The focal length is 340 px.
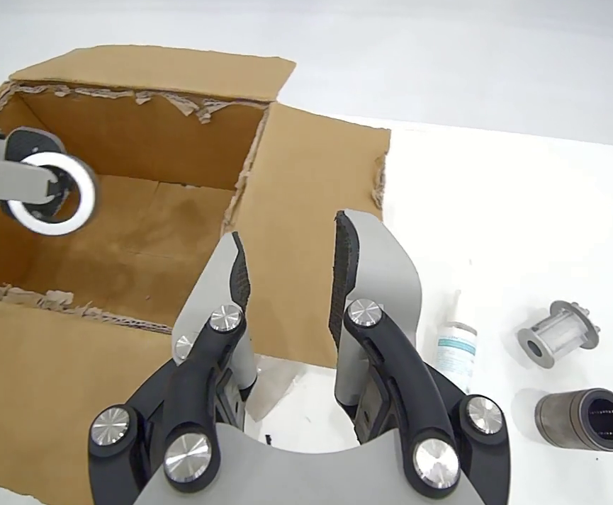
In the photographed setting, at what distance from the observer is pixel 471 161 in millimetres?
478

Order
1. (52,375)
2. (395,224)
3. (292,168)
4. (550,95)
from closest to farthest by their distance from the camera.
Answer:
1. (52,375)
2. (292,168)
3. (395,224)
4. (550,95)

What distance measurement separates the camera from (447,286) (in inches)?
15.82

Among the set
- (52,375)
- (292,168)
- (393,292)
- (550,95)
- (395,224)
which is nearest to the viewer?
(393,292)

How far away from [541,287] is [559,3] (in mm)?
2466

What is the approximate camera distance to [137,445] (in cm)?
7.1

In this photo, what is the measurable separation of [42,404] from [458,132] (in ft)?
1.852

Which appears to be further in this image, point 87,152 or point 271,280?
point 87,152

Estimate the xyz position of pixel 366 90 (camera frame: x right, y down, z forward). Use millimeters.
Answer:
(259, -738, 1486)

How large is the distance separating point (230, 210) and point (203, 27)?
1.959 metres

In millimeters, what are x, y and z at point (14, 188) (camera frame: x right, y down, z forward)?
(-177, -38, 206)

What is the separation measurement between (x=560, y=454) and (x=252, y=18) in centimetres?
215.6

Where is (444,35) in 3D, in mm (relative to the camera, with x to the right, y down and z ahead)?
(721, -1155, 1654)

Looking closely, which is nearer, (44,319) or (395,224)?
(44,319)

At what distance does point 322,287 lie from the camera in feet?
0.830

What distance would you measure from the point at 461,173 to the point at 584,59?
187.2 cm

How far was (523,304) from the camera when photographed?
0.385 meters

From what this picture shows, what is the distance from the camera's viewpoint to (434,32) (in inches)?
65.65

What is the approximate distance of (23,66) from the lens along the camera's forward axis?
170.1 centimetres

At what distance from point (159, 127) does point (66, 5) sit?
95.92 inches

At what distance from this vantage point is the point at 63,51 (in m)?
1.734

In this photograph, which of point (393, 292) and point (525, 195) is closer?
point (393, 292)

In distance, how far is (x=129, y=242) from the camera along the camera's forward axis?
1.456ft
